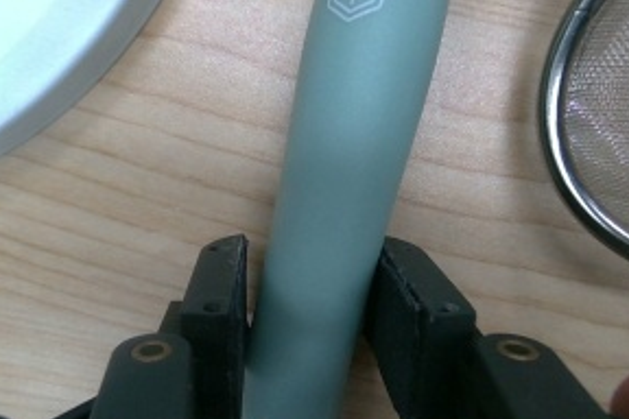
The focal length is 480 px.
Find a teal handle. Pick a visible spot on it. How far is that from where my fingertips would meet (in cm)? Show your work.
Where the fingertips would meet: at (317, 286), depth ≈ 11.2 cm
Teal handle: at (372, 36), depth ≈ 7.0 cm
Ahead = object depth - fingertip depth = 7.0 - 11.2 = -4.2 cm
Right of the fingertips ≈ 0.5 cm
Down from the fingertips ≈ -4.0 cm
Distance = sqrt(ahead^2 + right^2 + down^2) = sqrt((-4.2)^2 + 0.5^2 + (-4.0)^2) = 5.8 cm
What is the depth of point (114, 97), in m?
0.108
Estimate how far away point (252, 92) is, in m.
0.106
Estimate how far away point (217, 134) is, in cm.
10.8
